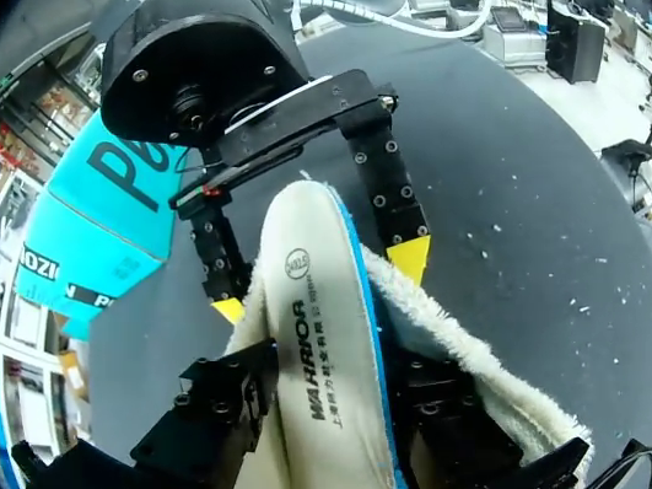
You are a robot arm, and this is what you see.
Distance (the insole @ (x=318, y=366), the point at (x=259, y=225)): 134 millimeters
which nearer the insole @ (x=318, y=366) vs the point at (x=351, y=198): The insole @ (x=318, y=366)
the point at (x=354, y=305) observed depth: 94 millimeters
est. distance the point at (x=242, y=207) to the point at (x=354, y=305): 162 millimeters
closest to lens, the point at (x=242, y=207) or the point at (x=465, y=366): The point at (x=465, y=366)
the point at (x=381, y=79) camera depth: 237 millimeters
